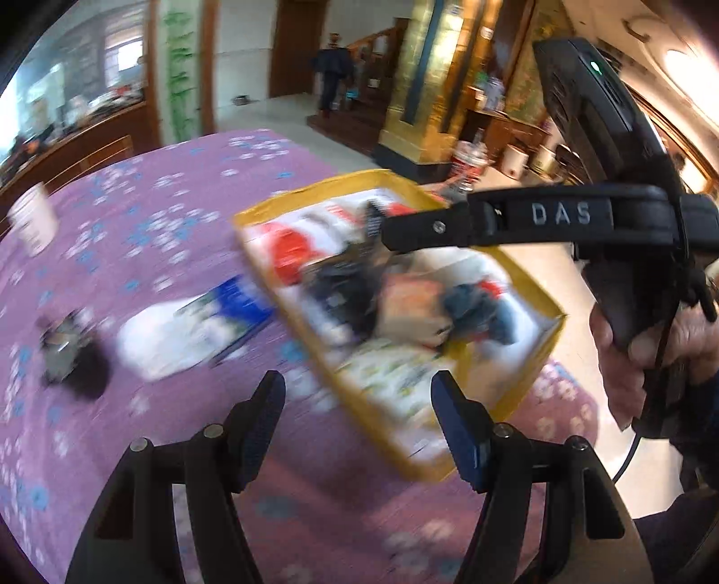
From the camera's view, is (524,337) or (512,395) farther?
(524,337)

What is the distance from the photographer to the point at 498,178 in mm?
2622

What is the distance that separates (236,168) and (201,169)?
76 millimetres

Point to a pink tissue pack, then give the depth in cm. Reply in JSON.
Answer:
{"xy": [405, 298], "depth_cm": 22.8}

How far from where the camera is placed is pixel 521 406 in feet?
0.720

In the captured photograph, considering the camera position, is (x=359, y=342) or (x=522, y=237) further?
(x=359, y=342)

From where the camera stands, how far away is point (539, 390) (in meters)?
0.229

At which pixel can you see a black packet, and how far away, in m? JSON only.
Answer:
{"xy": [346, 287], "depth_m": 0.213}

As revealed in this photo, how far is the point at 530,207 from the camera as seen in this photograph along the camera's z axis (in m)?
0.071

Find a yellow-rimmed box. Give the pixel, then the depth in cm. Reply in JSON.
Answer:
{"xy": [315, 193], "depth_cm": 32.9}

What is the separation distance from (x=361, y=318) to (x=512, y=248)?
78.34 inches

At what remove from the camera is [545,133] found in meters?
3.067

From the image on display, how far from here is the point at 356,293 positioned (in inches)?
8.48

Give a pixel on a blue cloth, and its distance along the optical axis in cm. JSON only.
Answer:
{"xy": [477, 309], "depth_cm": 21.9}

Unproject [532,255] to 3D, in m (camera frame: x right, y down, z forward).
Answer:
(1.349, -0.367, 1.814)

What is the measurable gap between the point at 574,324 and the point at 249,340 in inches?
77.43

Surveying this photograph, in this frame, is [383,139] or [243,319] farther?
[383,139]

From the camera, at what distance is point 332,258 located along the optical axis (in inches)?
8.81

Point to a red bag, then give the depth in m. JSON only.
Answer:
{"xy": [290, 251], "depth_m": 0.258}

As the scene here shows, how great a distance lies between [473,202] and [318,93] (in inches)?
205.81

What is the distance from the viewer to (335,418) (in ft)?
0.664

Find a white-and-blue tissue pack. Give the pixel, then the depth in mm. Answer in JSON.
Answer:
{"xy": [193, 328], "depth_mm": 190}

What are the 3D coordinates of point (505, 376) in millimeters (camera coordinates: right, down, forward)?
(143, 72, 234)
